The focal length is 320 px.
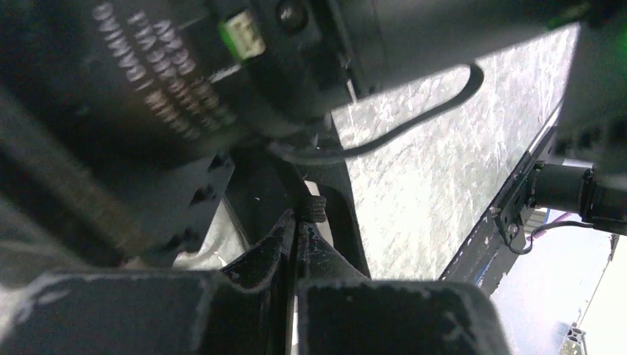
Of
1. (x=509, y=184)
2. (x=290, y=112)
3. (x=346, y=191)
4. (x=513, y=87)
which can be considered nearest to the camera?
(x=290, y=112)

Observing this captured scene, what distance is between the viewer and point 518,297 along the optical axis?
1.642 ft

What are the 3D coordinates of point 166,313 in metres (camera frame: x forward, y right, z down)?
(0.032, -0.015, 0.013)

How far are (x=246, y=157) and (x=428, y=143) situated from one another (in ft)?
0.700

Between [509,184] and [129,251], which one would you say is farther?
[509,184]

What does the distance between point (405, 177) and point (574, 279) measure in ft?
2.012

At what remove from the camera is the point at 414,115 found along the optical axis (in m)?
0.301

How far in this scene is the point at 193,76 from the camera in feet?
0.202

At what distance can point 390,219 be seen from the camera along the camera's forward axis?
0.996ft

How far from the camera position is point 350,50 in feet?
0.191

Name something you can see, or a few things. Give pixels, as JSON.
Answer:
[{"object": "thin black lace", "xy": [315, 209]}]

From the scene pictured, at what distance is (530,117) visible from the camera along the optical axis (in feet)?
1.451

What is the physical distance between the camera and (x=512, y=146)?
0.422 meters

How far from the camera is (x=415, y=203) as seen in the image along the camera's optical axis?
32.2 centimetres

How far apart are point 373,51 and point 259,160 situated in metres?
0.123

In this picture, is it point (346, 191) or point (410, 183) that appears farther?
point (410, 183)

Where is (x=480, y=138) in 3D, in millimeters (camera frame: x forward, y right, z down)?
(374, 197, -48)

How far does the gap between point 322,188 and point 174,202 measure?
108 mm
